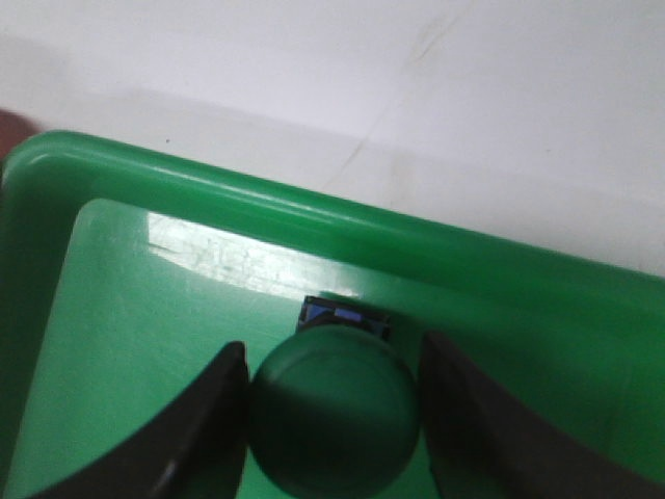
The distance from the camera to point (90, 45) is 21.0 cm.
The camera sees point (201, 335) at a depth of 19.8 cm.
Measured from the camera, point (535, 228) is 18.4 cm away.
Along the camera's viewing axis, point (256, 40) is 20.2 cm out.
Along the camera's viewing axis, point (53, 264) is 20.2 cm out.
